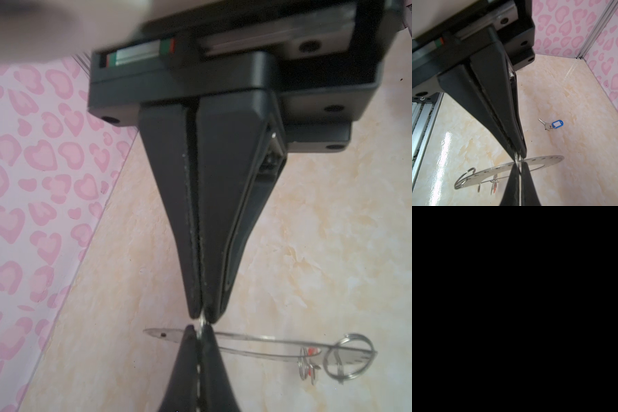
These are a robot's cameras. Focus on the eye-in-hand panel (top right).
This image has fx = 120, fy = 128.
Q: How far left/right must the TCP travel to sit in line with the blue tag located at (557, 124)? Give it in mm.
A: Right 141 millimetres.
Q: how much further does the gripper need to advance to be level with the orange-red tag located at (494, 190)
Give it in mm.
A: Roughly 99 millimetres.
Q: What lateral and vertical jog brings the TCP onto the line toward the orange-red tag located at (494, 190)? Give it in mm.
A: Left 57 millimetres / down 213 millimetres.
